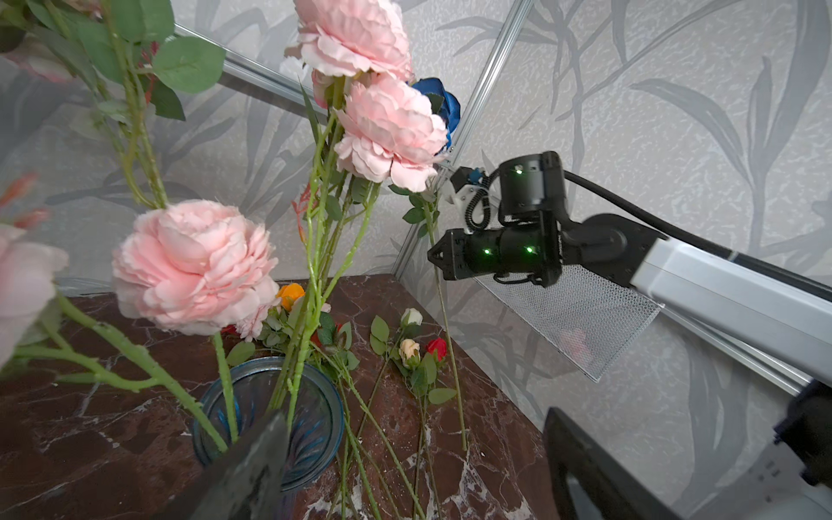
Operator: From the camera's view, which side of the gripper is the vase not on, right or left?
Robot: right
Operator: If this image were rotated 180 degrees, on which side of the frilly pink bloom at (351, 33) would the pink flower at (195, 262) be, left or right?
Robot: right
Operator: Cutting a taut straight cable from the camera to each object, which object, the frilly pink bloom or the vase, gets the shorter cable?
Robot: the frilly pink bloom
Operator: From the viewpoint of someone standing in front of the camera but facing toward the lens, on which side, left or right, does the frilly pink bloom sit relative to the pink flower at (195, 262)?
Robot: left
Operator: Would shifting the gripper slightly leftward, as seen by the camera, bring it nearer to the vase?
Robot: yes
